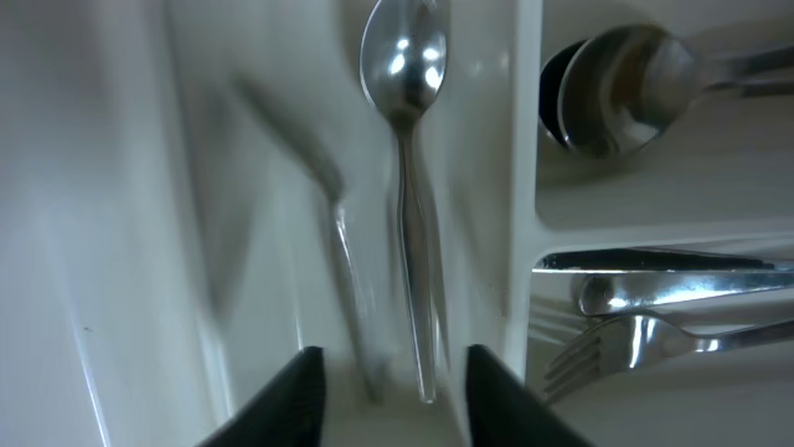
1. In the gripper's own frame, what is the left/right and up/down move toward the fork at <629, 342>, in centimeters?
9.8 to the right / 4.6 down
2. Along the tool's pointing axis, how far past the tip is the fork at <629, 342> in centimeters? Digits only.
5.9
